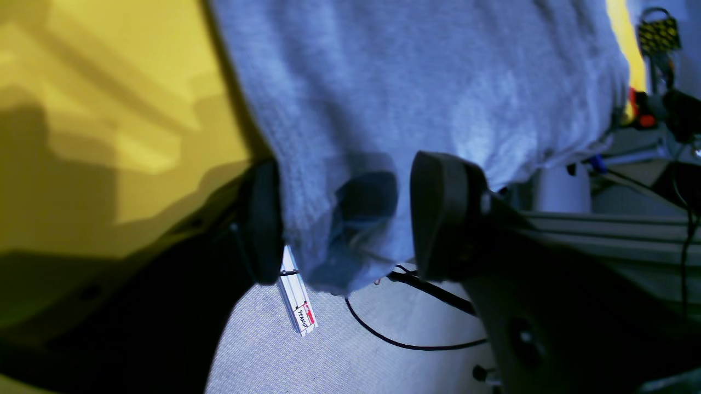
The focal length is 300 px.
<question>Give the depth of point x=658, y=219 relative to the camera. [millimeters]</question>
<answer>roughly 238 mm</answer>
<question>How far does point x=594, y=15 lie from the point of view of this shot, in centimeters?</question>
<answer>roughly 34.1 cm</answer>
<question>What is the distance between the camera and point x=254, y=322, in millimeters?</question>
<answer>roughly 949 mm</answer>
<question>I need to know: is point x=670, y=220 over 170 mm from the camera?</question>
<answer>yes</answer>
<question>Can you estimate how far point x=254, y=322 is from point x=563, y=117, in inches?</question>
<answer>roughly 37.9 in</answer>
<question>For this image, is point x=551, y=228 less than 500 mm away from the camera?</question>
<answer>yes</answer>
